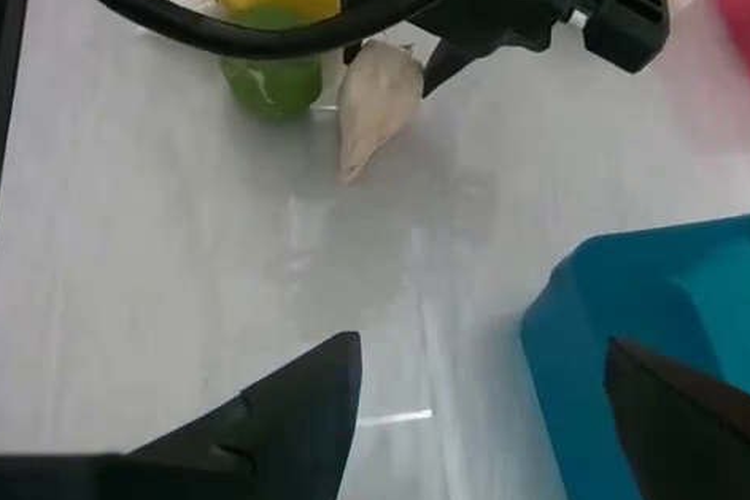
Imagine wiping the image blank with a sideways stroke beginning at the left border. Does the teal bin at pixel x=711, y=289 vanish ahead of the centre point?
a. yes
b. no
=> b
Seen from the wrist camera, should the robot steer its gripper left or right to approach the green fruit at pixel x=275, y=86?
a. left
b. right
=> a
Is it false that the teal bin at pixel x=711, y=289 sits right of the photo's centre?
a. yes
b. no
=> b
